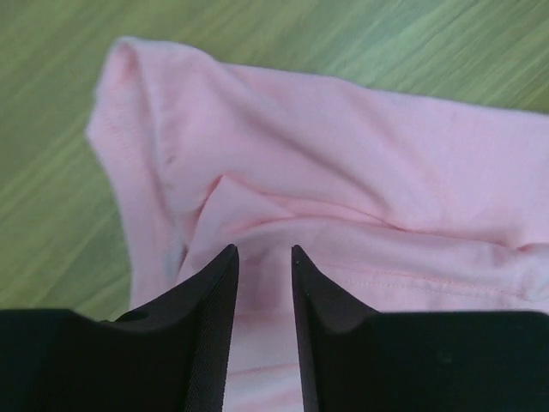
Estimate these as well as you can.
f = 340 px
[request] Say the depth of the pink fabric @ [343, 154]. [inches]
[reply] 6.7 in
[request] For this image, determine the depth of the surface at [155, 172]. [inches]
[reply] 6.5 in
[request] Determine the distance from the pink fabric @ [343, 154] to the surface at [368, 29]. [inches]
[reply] 2.4 in
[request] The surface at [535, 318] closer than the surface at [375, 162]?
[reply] yes
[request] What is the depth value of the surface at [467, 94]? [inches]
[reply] 6.7 in
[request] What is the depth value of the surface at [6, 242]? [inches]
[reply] 6.6 in
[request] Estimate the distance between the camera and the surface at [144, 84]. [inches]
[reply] 6.1 in
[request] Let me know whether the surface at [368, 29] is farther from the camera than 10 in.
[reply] no
